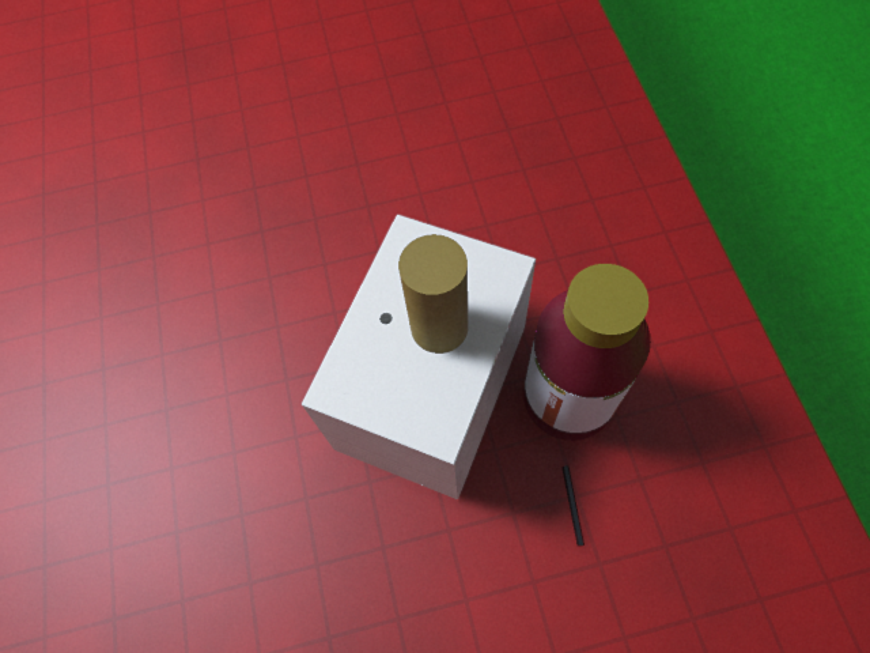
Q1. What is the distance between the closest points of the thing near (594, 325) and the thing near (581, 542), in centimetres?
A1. 1.4

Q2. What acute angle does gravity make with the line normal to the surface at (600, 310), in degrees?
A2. 0

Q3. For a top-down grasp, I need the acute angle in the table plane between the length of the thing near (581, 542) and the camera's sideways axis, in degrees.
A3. 83

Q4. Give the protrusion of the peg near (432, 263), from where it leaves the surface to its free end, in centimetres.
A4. 5.5

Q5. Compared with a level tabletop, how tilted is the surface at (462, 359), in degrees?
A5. 0

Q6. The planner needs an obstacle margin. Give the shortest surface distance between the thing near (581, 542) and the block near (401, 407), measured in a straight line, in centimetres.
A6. 4.3

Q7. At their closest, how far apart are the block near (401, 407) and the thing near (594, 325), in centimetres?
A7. 1.1

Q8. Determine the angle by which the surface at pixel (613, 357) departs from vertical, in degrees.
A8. 26

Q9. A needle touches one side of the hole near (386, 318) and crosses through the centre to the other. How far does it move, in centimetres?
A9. 0.6

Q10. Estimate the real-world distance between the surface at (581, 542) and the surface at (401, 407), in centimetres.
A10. 11.7

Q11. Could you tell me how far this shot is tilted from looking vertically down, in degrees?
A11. 25

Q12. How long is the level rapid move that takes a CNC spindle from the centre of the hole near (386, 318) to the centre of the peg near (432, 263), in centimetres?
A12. 2.4

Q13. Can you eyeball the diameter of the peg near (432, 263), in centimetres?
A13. 2.5

